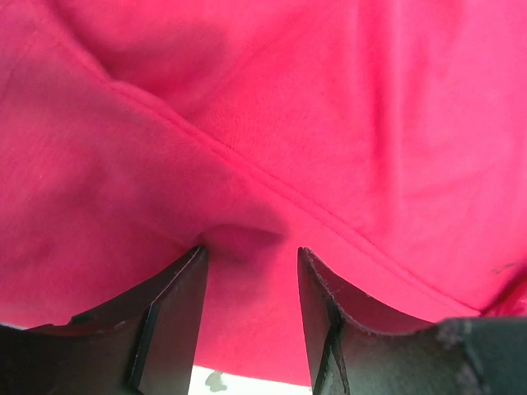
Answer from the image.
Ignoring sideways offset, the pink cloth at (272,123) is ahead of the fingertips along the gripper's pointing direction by 39 millimeters.
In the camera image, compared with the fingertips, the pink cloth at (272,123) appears higher.
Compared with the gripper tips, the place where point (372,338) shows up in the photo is lower.
